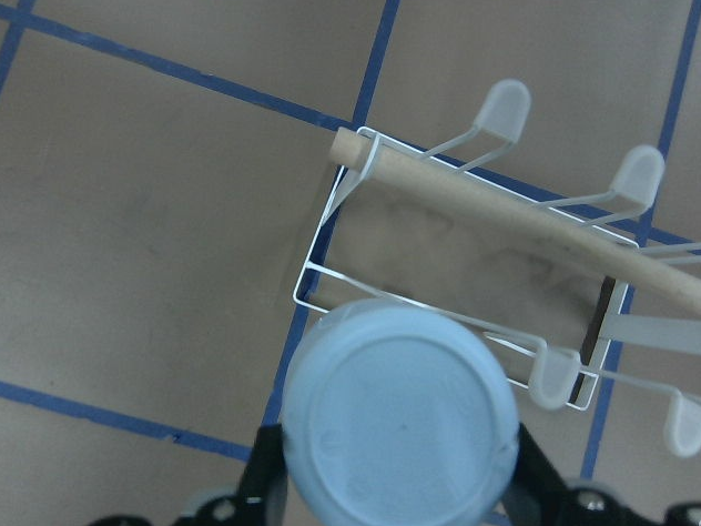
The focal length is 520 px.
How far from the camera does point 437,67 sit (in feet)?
1.237

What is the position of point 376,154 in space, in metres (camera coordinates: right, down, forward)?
(0.010, -0.040, 0.190)

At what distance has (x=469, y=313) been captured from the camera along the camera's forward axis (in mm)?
370

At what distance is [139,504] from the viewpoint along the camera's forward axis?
0.337 meters

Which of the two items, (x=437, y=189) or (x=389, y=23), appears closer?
(x=437, y=189)

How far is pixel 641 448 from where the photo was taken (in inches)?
15.08

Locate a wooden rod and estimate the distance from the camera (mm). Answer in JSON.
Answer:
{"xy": [516, 213], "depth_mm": 197}

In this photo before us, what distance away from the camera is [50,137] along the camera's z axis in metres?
0.340

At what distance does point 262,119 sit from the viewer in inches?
14.13

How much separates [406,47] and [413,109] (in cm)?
4.6

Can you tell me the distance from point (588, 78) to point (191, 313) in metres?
0.340

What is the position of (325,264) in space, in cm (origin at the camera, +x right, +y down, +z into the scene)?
(-1.7, 0.1, 35.9)

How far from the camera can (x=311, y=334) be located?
150 millimetres

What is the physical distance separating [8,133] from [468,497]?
0.358 metres

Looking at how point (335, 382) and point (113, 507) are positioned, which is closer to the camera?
point (335, 382)

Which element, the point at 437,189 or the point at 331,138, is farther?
the point at 331,138

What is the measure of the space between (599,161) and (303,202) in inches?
8.90

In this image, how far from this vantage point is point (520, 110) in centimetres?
21.7
